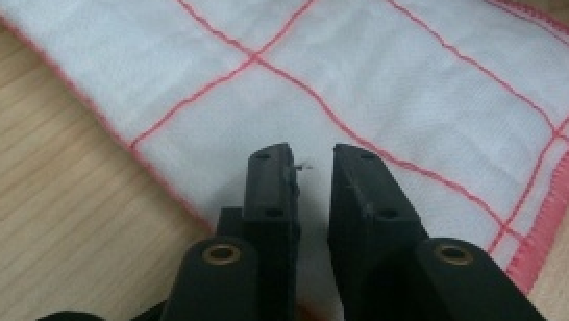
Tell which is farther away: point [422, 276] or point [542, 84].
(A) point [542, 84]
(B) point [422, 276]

(A) point [542, 84]

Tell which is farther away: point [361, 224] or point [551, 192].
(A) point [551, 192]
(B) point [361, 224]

(A) point [551, 192]

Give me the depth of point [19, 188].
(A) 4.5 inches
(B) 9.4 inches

(A) 4.5 inches

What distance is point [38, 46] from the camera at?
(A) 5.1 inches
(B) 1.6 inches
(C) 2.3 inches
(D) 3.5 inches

(A) 5.1 inches

